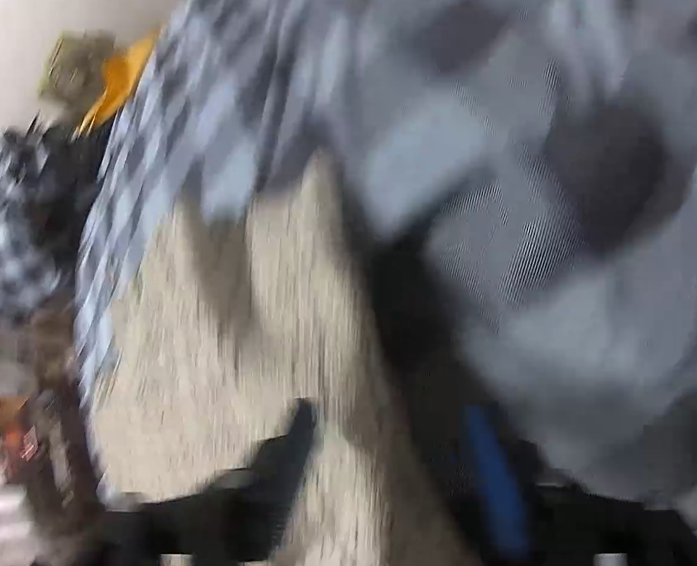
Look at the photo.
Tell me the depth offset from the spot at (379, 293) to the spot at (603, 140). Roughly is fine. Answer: around -7 centimetres
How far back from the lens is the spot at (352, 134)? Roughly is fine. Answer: around 24 centimetres
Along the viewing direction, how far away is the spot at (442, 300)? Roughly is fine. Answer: around 18 centimetres
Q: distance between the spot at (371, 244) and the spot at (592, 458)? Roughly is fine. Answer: around 16 centimetres
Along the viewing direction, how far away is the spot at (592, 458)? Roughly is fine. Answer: around 12 centimetres
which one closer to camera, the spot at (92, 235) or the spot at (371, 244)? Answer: the spot at (371, 244)
